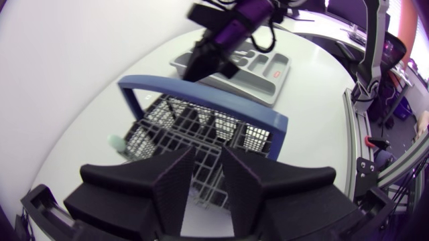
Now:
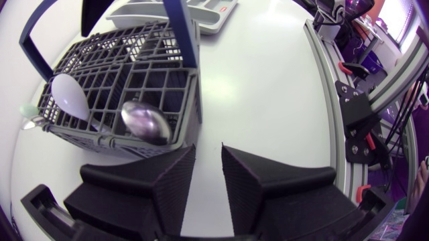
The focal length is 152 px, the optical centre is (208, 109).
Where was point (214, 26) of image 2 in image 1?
[270, 100]
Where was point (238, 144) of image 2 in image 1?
hidden
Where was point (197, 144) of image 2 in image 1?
hidden
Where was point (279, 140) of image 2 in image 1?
hidden
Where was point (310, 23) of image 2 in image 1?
[349, 92]
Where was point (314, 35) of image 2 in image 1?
[350, 106]
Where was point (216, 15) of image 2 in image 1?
[273, 85]
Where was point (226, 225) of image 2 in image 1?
out of view
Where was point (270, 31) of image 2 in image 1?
[314, 102]
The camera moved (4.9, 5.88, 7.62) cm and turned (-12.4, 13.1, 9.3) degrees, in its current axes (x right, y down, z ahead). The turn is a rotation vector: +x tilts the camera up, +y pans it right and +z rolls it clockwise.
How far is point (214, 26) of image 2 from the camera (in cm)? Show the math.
Same point in image 1: (270, 100)
Lens distortion: too large to triangulate
Depth by eye ~ 29.4 cm
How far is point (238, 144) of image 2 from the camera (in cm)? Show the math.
Same point in image 1: hidden, so can't triangulate
Depth by eye ~ 20.9 cm
